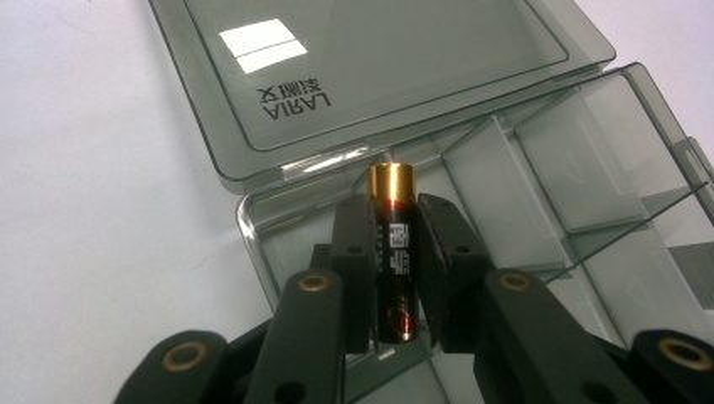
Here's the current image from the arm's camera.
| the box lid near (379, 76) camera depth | 7 inches |
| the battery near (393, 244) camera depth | 4 inches |
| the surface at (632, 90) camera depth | 7 inches |
